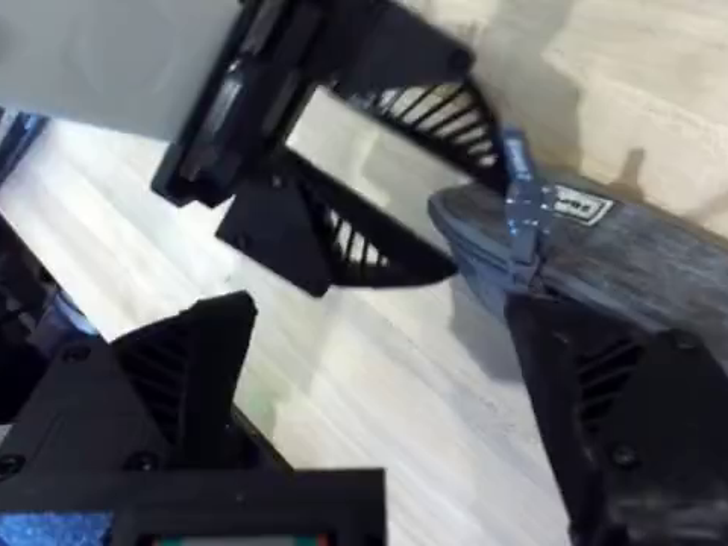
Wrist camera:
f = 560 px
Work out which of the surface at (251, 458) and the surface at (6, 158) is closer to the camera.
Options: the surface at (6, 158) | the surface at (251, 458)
the surface at (251, 458)

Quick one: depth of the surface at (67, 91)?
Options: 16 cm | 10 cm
16 cm

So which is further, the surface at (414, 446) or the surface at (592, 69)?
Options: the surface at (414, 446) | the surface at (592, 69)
the surface at (414, 446)

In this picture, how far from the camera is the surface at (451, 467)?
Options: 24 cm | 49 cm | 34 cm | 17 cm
34 cm

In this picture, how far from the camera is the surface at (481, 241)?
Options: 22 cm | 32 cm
22 cm

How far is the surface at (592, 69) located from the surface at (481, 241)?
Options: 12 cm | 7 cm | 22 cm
12 cm

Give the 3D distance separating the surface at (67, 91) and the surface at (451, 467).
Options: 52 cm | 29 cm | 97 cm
29 cm

